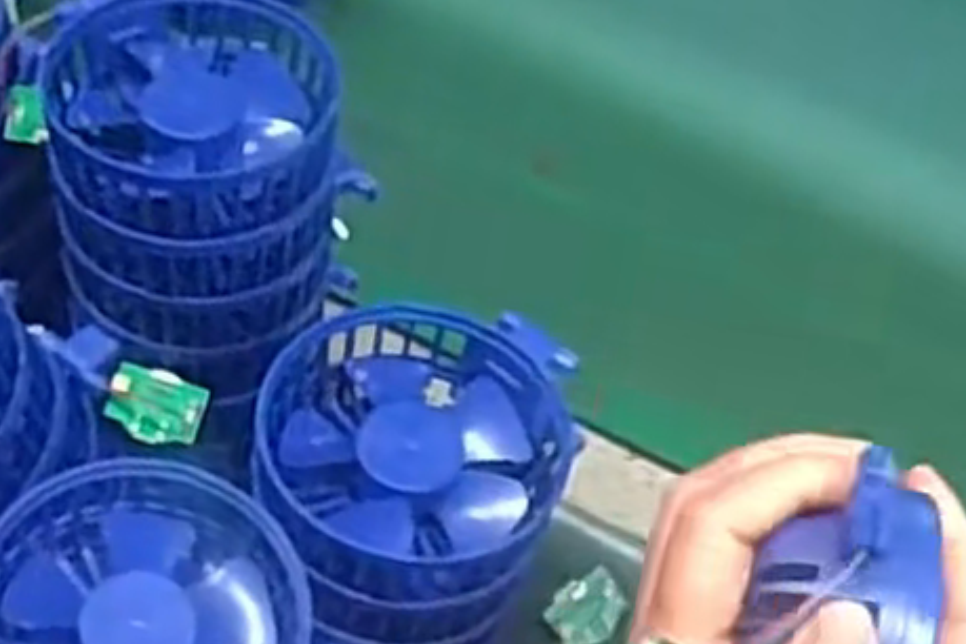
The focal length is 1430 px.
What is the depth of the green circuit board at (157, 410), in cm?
47.5
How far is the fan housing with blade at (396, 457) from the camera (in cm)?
42.3
